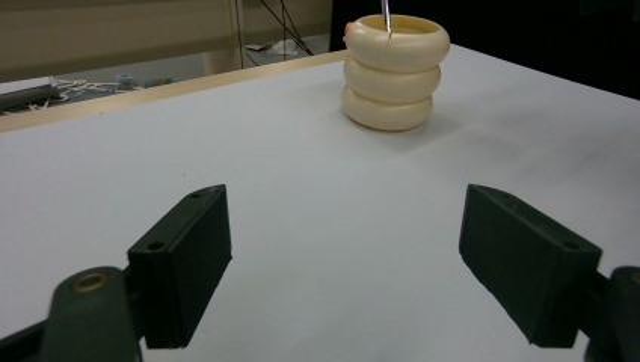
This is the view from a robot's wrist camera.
What's the camera's distance to the spot at [360, 266]?
[1] 73.9 cm [2] 21.7 cm [3] 11.7 cm [4] 40.0 cm
[2]

which is nearer, the spot at [200, 156] or the spot at [409, 300]
[1] the spot at [200, 156] [2] the spot at [409, 300]
[2]

From the camera, how far is the spot at [301, 46]?
[1] 39.6 cm [2] 170.0 cm [3] 82.1 cm [4] 352.1 cm
[2]

How far into the scene is the spot at [118, 160], counting from the camera?
[1] 9.7 cm [2] 14.1 cm [3] 29.4 cm [4] 20.4 cm
[3]

Is the camera more than 11 cm away from the spot at [630, 219]?
[1] Yes [2] No
[1]

Depth estimate for the spot at [98, 21], please.
[1] 120.2 cm [2] 322.9 cm [3] 197.0 cm [4] 529.1 cm
[1]

